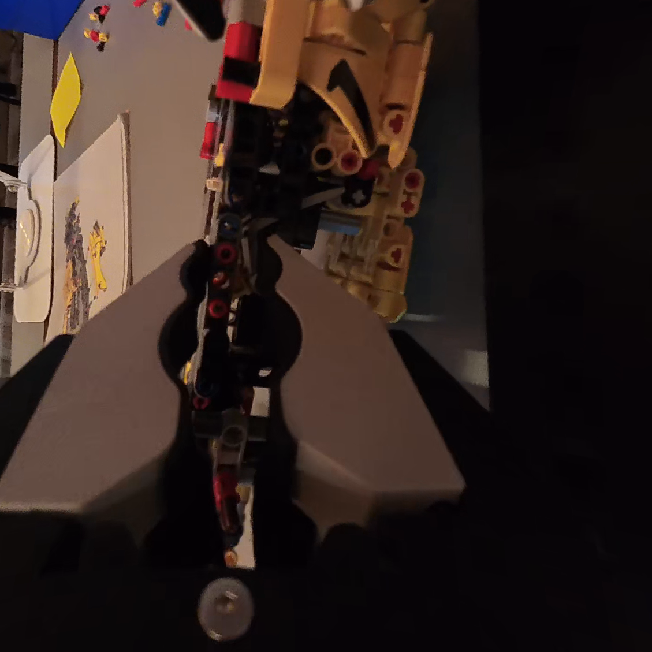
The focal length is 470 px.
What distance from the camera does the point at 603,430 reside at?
0.435 feet

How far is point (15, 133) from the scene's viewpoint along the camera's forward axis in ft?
8.950

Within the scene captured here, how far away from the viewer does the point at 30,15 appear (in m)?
0.430

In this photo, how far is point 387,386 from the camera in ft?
0.286

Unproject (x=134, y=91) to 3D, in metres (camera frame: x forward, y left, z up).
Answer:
(0.345, 0.158, 0.194)

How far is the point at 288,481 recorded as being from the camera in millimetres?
79

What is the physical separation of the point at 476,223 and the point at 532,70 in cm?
4.7

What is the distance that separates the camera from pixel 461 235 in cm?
17.1

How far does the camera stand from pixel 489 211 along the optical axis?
15.0 centimetres

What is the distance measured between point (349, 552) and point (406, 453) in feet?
0.062

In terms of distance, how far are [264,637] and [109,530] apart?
0.023m

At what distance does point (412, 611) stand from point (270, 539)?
8.1 centimetres

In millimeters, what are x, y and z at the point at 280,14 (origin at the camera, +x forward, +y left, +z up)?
(91, 10, 65)

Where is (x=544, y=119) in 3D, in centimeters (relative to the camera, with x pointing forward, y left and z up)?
(13.8, -5.8, 5.8)

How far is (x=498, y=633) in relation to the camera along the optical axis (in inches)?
2.18

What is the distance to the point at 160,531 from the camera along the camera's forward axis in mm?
134
